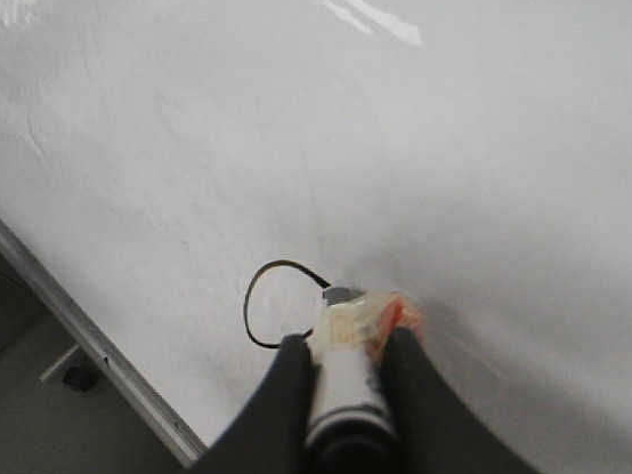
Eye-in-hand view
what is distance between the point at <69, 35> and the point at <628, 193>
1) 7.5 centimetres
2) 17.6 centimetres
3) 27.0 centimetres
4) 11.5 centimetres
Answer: 3) 27.0 centimetres
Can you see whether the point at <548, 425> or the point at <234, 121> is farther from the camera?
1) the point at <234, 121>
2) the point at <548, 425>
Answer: 1) the point at <234, 121>
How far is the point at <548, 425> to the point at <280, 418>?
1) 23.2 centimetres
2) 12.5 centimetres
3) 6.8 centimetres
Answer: 2) 12.5 centimetres
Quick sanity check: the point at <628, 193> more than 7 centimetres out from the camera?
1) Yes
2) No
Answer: 1) Yes
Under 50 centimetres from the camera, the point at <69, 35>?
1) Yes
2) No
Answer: 1) Yes
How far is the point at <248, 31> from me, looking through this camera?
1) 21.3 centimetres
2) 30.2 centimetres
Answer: 1) 21.3 centimetres
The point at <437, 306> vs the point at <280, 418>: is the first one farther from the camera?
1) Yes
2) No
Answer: 1) Yes
